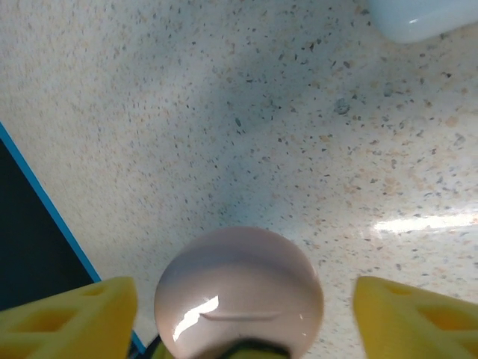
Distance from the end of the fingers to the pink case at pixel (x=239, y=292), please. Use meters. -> 0.014 m
